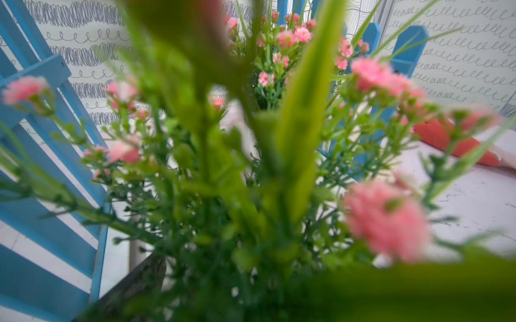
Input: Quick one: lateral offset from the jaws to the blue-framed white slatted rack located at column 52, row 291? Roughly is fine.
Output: left by 5 inches
